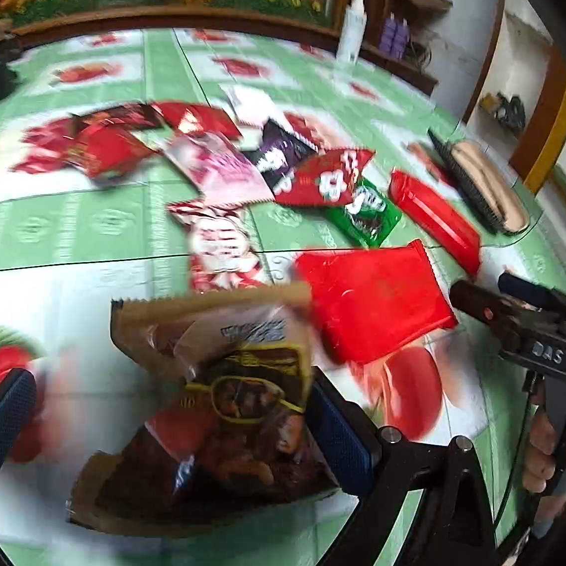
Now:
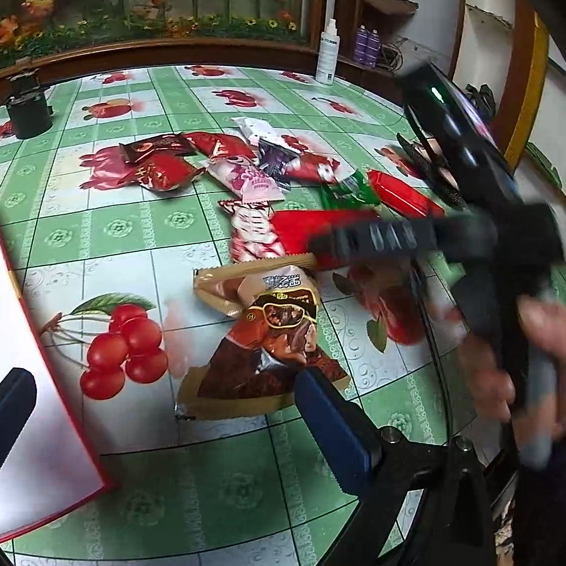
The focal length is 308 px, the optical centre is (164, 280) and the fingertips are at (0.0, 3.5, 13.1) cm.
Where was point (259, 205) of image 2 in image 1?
[229, 208]
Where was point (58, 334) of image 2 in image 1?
out of view
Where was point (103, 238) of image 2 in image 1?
[11, 243]
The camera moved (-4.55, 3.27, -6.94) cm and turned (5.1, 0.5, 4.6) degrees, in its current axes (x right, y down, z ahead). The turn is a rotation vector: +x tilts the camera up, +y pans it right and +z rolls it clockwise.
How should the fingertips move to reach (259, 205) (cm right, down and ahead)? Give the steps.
In image 1: (229, 208)
Lens distortion: too large to triangulate
Depth by eye ≈ 23.4 cm
Right of the camera ≈ 7.6 cm
Down from the camera ≈ -6.0 cm
From the fingertips = (right, down, depth) − fingertips = (7.6, -6.0, 23.4) − (0.0, 3.5, 13.1) = (7.6, -9.5, 10.3) cm
If I closed now, would that point be between the fingertips? no
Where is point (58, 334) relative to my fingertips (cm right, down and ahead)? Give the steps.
In image 1: out of view, so can't triangulate
Depth by eye ≈ 18.3 cm
Right of the camera ≈ -6.6 cm
Down from the camera ≈ 3.4 cm
From the fingertips = (right, down, depth) − fingertips = (-6.6, 3.4, 18.3) − (0.0, 3.5, 13.1) = (-6.6, -0.1, 5.2) cm
If I closed now, would that point be between the fingertips? no
